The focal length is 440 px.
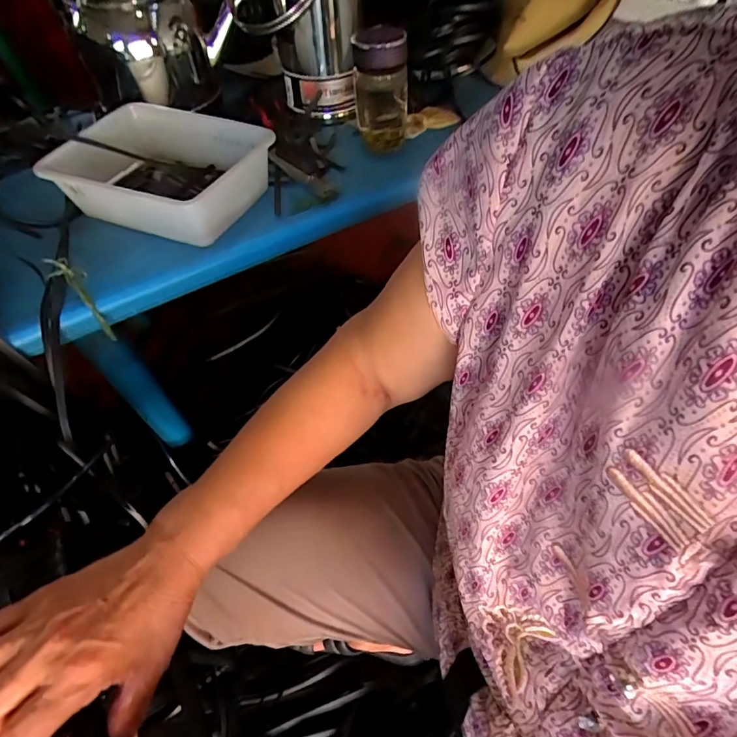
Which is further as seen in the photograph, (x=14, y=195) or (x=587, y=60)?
(x=14, y=195)

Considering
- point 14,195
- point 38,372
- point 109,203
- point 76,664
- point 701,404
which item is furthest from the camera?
point 14,195

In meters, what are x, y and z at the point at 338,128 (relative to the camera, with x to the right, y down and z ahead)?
(-0.054, -0.429, 0.788)

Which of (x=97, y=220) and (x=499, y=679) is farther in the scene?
(x=97, y=220)

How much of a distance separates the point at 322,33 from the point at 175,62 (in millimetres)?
296

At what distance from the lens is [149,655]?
28.5cm

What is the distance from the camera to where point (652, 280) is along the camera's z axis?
0.169 m

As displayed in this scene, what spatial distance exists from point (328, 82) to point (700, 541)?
829 millimetres

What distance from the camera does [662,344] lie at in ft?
0.542

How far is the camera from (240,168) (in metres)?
0.591

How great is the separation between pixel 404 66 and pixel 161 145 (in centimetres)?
40.3

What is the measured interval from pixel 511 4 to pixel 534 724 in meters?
1.101

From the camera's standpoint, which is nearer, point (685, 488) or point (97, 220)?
point (685, 488)

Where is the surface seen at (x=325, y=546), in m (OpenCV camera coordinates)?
(-0.040, 0.167, 0.413)

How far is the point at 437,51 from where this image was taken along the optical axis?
2.819 ft

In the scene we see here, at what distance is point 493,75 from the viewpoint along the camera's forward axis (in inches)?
33.92

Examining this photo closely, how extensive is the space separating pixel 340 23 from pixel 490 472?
724 millimetres

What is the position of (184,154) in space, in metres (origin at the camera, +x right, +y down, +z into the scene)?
(-0.301, -0.350, 0.722)

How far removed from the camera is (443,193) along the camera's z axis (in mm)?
243

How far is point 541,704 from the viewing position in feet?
0.830

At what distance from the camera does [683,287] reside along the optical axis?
15.8cm

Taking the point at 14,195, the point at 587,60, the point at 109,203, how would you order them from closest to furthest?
the point at 587,60, the point at 109,203, the point at 14,195

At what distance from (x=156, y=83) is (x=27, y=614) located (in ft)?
2.826
